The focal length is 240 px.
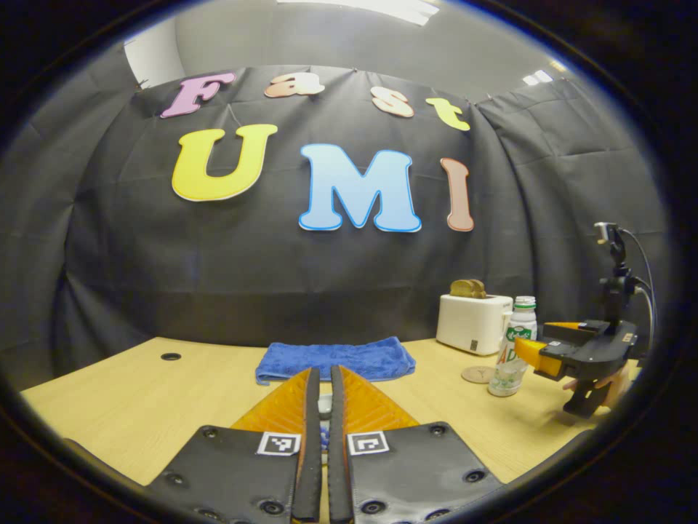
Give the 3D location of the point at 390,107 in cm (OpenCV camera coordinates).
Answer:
(20.3, -74.7, 77.6)

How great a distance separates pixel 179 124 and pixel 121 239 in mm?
551

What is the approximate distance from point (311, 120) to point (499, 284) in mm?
1006

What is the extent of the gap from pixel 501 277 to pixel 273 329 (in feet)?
2.84

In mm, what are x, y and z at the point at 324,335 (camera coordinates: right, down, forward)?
(-68, 245, 652)

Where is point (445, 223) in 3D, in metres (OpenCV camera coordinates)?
(0.347, -0.157, 0.770)

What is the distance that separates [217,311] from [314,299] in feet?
0.98

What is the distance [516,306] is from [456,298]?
334 mm

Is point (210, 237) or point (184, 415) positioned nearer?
point (184, 415)

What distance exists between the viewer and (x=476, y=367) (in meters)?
0.46

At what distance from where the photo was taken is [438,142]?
804 mm

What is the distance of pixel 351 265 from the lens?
677 mm

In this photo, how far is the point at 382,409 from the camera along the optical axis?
0.07m

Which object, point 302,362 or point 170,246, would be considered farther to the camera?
point 170,246

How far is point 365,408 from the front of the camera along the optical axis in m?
0.08

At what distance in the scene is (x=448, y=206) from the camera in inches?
30.73

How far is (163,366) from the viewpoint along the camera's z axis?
372mm

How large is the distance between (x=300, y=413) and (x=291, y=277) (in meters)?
0.58

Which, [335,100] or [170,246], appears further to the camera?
[335,100]

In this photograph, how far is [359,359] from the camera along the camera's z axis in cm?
51.4

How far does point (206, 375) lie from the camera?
0.39 m

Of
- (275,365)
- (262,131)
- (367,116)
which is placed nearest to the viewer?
(275,365)

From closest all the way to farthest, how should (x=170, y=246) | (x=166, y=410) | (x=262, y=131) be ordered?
(x=166, y=410), (x=170, y=246), (x=262, y=131)
